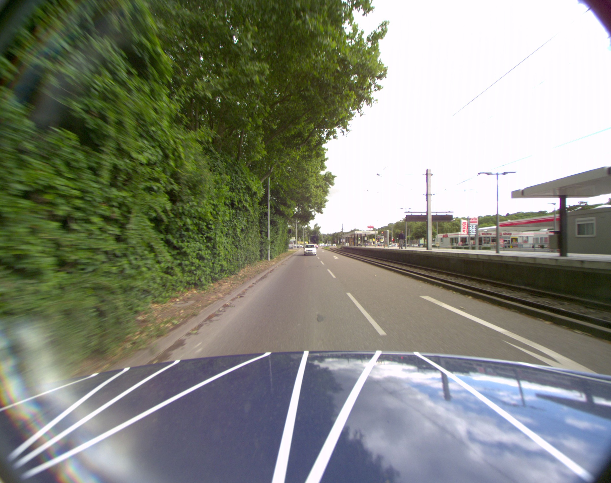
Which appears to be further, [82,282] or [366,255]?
[366,255]

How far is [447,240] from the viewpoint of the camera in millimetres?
66075

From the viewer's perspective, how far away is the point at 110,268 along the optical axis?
290cm

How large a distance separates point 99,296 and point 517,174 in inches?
634

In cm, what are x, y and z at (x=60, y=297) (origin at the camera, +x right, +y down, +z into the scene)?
(-261, 57, 227)

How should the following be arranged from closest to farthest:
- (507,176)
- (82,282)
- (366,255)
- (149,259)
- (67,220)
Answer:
(67,220)
(82,282)
(149,259)
(507,176)
(366,255)

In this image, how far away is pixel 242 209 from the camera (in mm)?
9245

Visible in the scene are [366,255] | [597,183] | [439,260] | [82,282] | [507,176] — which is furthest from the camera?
[366,255]

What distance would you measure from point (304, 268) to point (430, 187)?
40.1 feet

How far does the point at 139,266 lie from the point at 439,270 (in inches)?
587

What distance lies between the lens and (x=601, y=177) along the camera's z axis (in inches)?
236

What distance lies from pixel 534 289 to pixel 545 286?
39 centimetres

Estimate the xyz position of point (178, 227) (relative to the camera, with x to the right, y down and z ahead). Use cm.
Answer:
(-305, -39, 511)

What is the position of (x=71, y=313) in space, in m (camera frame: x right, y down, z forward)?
(-2.44, 0.72, 2.22)

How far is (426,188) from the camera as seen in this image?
1758 cm

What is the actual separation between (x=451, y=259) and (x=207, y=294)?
11.7 meters

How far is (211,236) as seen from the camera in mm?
6570

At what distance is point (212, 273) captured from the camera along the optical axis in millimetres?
7005

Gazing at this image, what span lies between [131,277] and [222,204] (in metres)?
4.24

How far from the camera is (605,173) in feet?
19.4

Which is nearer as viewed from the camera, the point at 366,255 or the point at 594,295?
the point at 594,295

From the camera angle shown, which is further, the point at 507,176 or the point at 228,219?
the point at 507,176

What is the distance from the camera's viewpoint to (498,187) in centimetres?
1096
